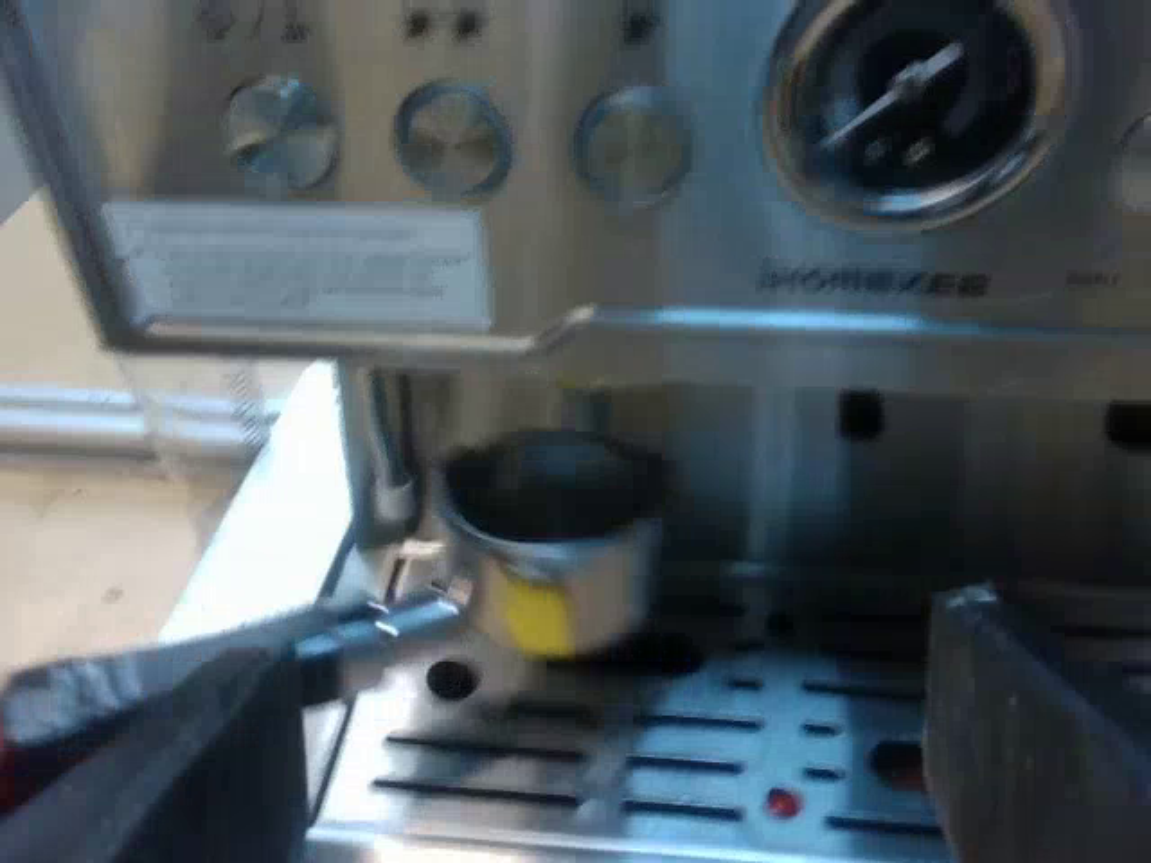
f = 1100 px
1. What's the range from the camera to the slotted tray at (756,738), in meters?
0.352 meters
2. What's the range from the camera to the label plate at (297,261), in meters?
0.207 meters
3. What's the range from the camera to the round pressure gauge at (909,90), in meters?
0.174 meters
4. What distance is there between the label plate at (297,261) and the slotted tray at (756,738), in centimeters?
22.1 centimeters
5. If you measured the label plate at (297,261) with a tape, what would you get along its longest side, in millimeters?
72 millimeters
